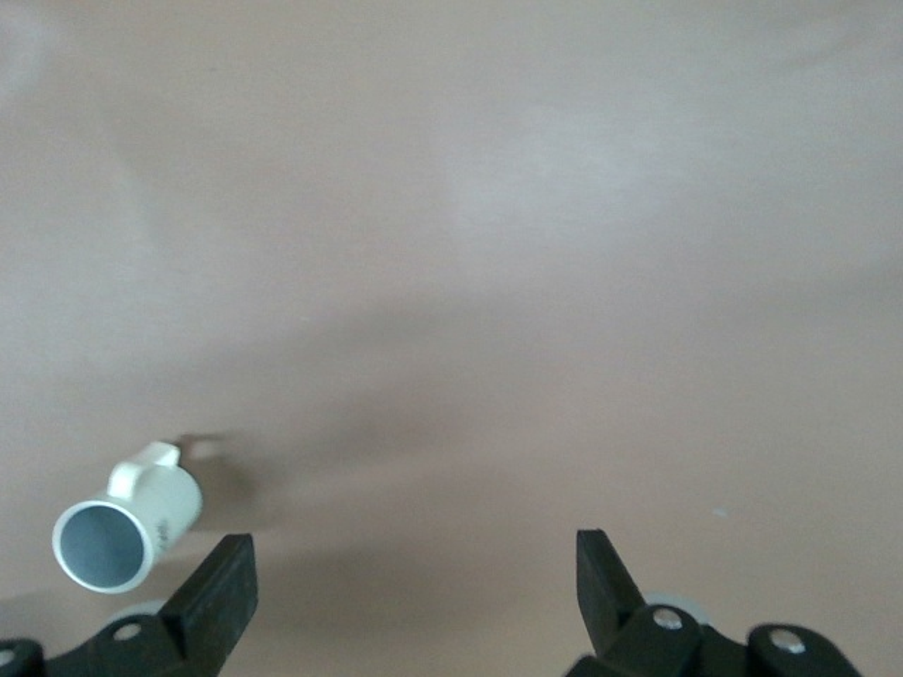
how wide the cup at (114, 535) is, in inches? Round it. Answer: about 3 in
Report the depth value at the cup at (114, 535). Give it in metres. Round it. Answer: about 0.47 m
